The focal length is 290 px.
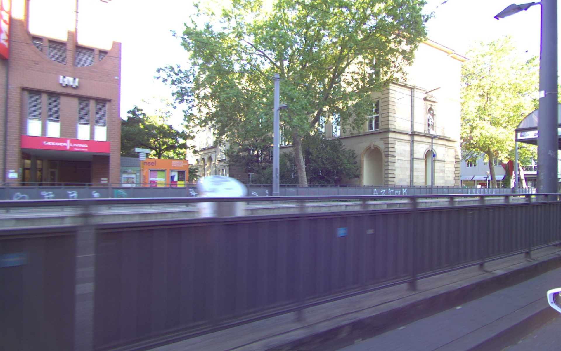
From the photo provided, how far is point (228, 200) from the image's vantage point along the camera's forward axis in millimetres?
2334

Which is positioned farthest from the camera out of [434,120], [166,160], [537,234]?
[434,120]

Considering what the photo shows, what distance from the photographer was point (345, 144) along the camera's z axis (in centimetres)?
3207

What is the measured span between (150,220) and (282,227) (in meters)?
4.42

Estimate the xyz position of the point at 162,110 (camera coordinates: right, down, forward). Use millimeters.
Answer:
(-12577, -6769, 30154)

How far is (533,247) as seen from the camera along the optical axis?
4.91 metres

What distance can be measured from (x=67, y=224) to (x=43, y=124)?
12629mm

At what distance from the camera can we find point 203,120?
69.2 ft

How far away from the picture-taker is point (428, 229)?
317 cm

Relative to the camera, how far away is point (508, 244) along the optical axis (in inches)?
165

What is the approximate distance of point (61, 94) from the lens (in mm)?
17455

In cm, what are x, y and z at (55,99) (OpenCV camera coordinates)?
(-1384, -456, 1752)

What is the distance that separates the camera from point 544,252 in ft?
15.5

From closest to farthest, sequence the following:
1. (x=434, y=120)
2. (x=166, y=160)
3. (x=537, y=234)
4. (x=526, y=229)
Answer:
(x=526, y=229), (x=537, y=234), (x=166, y=160), (x=434, y=120)

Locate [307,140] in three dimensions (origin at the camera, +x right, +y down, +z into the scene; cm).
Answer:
(235, -341, 2729)

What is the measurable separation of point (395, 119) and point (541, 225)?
25245 mm

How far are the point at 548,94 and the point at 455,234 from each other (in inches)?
163

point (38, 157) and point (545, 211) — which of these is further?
point (38, 157)

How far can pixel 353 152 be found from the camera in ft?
102

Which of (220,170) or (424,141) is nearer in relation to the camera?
(424,141)

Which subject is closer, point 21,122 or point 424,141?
point 21,122

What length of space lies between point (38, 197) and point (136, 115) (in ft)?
57.7

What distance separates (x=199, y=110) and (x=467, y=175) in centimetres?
5481
